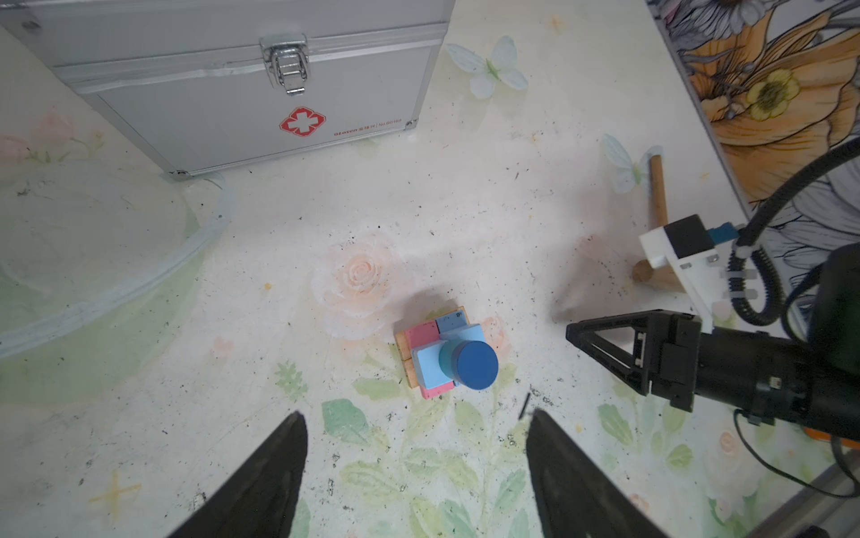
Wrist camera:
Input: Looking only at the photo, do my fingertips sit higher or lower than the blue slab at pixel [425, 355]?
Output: Lower
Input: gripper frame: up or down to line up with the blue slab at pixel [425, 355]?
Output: Down
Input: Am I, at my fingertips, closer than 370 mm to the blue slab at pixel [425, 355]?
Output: Yes
